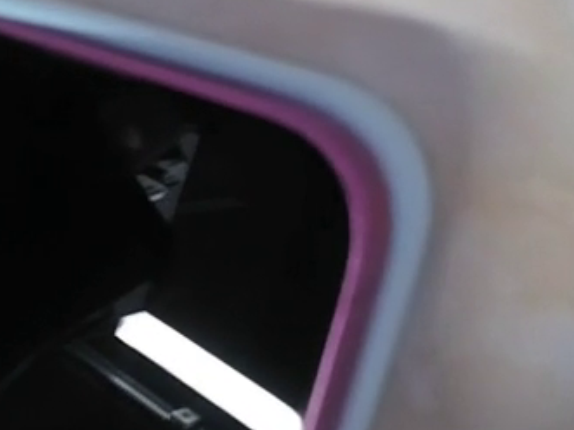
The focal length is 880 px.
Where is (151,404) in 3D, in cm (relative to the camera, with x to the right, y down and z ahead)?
(-1.6, 2.3, 10.3)

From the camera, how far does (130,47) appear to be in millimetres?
97

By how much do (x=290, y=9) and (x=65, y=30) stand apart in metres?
0.03

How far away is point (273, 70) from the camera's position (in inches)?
3.94

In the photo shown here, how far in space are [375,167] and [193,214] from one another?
2.0 centimetres

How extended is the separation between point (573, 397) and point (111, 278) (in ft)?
0.18

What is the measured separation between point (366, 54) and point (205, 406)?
0.04 meters

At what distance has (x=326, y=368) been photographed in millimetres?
94

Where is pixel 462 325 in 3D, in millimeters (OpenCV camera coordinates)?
(20, 12, 98)

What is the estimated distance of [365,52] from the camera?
98 millimetres

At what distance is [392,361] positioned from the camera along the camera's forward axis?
10.2 centimetres

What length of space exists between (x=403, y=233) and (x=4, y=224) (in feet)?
0.16

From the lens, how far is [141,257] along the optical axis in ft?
0.33

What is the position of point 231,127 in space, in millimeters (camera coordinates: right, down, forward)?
(-6, -9, 91)

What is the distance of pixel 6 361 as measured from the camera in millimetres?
109

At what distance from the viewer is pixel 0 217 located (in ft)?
0.35

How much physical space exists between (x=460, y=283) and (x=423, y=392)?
1.4 centimetres

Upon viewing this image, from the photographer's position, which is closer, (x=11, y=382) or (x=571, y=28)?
(x=571, y=28)

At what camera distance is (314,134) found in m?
0.09
